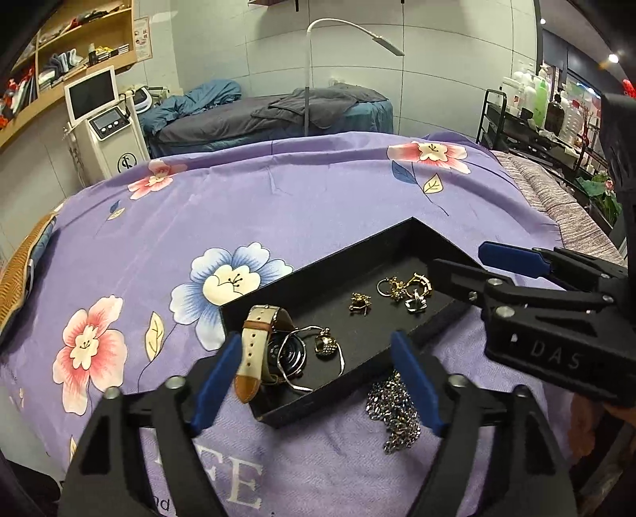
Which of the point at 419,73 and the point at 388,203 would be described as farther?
the point at 419,73

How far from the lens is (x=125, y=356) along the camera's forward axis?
0.179 metres

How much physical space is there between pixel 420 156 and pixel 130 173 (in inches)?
27.64

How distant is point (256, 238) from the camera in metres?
0.295

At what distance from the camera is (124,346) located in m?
0.187

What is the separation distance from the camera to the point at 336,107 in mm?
732

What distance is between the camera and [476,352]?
15.7 cm

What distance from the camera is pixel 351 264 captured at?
0.215 meters

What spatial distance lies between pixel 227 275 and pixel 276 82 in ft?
5.733

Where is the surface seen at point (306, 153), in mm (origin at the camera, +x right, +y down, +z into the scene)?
(-21, -215, 417)

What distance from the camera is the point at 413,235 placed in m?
0.229

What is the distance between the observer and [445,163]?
1.204 feet

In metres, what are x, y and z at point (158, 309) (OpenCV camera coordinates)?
(-0.177, 0.045, 0.226)

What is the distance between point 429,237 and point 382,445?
18.1 centimetres

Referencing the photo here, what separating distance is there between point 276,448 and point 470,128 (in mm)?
1498

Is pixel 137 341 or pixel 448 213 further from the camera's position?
pixel 448 213

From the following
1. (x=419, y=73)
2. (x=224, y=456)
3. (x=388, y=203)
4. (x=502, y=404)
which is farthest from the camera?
(x=419, y=73)

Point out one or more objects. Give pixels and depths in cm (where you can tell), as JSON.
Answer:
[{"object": "stone ring", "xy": [327, 344]}, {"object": "silver chain necklace", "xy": [394, 413]}, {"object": "black tray", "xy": [413, 229], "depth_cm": 22.5}, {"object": "bedspread", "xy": [278, 206], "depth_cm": 33.8}]
